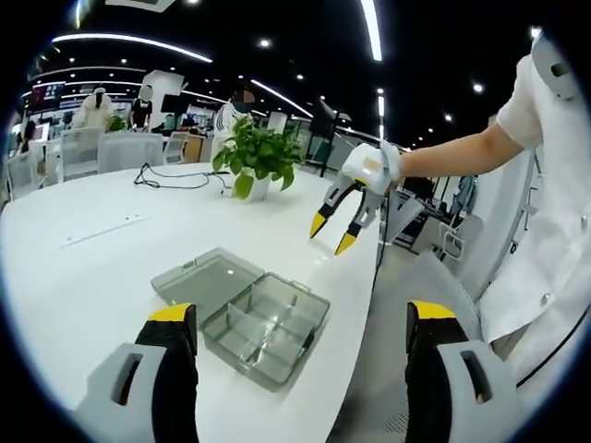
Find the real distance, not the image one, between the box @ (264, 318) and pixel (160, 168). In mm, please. ~1005 mm
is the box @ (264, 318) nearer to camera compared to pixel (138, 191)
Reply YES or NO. YES
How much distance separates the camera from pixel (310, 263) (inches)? 17.9 in, roughly.
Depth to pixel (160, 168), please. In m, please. Depth: 0.835 m.
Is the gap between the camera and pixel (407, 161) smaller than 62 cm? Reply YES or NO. YES
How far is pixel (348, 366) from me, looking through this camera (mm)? Close to 215 mm.
